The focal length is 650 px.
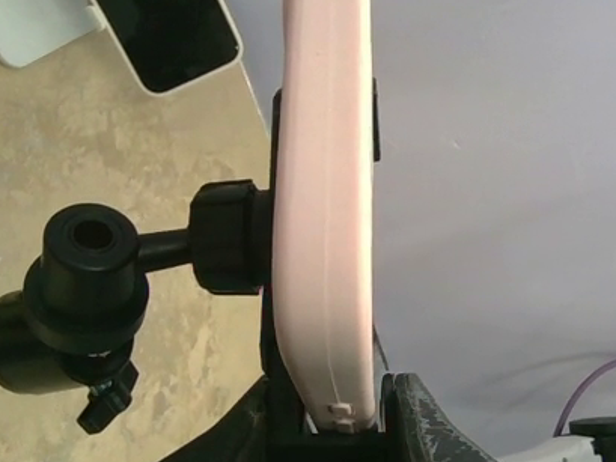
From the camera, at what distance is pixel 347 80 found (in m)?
0.088

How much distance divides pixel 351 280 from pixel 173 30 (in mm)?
398

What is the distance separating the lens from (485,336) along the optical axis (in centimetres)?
72.2

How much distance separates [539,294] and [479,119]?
19.9 centimetres

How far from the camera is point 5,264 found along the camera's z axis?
40.8 cm

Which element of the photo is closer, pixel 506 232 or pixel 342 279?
pixel 342 279

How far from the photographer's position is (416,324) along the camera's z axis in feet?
2.480

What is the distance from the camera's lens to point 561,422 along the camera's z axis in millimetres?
721

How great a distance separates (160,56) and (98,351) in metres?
0.331

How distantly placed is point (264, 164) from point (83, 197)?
0.235m

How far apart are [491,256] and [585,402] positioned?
8.13 inches

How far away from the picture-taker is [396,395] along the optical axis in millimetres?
125

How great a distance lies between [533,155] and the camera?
0.625m

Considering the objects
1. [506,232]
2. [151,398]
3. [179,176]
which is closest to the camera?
[151,398]

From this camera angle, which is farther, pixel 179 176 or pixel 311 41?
pixel 179 176

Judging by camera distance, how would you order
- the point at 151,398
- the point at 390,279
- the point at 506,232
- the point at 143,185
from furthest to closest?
the point at 390,279
the point at 506,232
the point at 143,185
the point at 151,398

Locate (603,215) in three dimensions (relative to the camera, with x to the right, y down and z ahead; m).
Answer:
(0.293, -0.015, 0.615)

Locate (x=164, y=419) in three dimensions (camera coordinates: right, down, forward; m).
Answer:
(-0.106, 0.141, 0.489)

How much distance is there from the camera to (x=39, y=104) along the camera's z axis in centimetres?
45.3

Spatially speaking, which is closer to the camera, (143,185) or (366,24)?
(366,24)

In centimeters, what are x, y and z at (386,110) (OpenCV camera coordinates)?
(8.2, -12.3, 67.3)

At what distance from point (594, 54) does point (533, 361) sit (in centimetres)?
33.9

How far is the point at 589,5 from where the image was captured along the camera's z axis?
55.6 centimetres
